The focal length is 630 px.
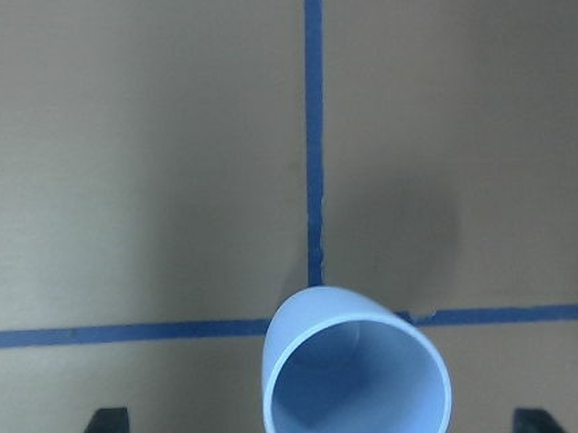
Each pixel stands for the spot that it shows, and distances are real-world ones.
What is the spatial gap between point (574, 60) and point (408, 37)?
0.321 feet

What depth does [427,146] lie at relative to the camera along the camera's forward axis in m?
0.357

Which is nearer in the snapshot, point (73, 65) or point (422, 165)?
point (73, 65)

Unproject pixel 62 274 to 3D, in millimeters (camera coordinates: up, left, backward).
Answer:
(-32, 125, -344)

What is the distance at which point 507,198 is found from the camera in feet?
1.203

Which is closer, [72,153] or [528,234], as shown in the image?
[72,153]

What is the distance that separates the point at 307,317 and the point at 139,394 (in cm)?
13.2

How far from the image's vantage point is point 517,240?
37.1 cm

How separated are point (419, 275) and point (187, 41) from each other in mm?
187

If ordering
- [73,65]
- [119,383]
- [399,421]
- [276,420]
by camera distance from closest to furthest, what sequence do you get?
1. [276,420]
2. [399,421]
3. [73,65]
4. [119,383]

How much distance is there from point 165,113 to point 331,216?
10.9 centimetres

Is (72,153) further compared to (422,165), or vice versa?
(422,165)

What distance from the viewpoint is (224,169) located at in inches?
13.64

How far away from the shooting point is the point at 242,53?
339mm

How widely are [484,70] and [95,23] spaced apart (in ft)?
0.709

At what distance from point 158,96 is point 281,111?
6.8cm

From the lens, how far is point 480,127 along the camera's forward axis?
1.179 ft

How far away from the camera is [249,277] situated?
14.01 inches

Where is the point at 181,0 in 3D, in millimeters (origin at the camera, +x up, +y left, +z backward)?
(116, 58, -332)

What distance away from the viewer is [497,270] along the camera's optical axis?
1.220ft

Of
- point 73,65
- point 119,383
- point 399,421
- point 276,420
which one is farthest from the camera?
point 119,383

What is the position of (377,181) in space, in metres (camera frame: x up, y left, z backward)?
(0.020, -0.050, -0.357)

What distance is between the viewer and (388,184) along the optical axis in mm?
358
